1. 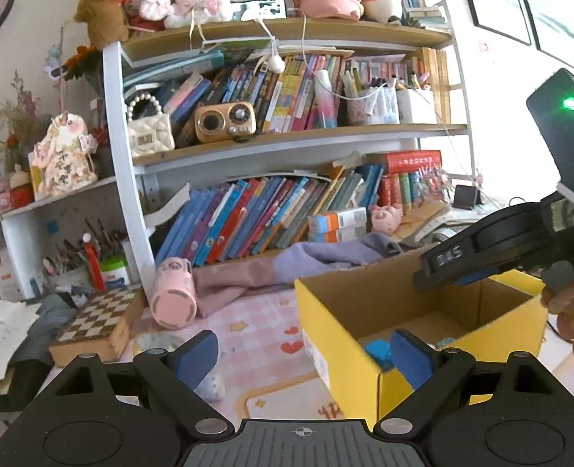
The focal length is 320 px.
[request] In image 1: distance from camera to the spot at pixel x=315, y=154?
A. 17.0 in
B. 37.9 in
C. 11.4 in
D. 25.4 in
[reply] B.
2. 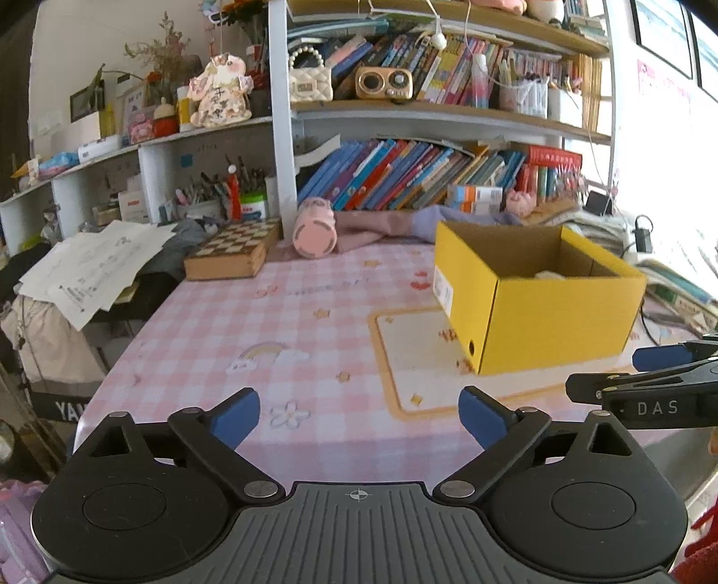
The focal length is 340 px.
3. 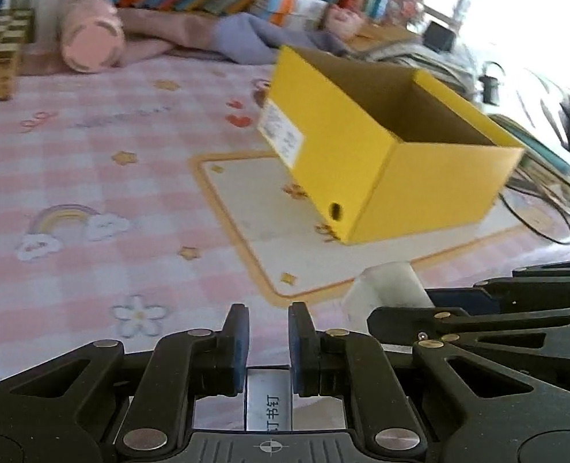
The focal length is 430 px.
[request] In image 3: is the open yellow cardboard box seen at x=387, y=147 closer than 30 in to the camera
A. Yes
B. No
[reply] A.
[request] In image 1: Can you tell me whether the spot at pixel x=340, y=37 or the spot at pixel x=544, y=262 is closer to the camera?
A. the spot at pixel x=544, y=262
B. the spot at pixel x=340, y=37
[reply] A.
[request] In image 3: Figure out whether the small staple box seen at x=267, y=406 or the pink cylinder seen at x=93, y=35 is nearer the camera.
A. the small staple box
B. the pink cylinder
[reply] A.
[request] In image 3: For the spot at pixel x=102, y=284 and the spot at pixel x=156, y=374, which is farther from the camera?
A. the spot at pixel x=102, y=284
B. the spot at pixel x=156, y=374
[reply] A.
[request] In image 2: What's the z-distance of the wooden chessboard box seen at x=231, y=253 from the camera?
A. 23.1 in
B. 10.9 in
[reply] A.
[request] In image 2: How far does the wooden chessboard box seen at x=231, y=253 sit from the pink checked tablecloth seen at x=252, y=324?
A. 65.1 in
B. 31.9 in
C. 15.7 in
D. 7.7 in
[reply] D.
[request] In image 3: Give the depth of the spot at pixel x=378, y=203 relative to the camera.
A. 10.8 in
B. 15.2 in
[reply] B.
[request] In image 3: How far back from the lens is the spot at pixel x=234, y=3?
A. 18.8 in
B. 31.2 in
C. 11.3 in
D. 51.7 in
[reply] B.
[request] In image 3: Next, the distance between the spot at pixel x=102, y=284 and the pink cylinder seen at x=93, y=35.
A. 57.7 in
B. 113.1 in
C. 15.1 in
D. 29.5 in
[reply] C.
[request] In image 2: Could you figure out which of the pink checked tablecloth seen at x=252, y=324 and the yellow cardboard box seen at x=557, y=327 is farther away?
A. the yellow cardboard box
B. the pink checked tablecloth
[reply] B.
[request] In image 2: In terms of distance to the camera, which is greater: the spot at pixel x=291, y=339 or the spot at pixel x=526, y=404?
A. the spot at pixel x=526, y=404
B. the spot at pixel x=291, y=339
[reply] B.
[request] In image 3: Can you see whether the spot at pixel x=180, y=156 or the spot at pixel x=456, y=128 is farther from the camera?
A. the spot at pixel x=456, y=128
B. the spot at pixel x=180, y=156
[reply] A.
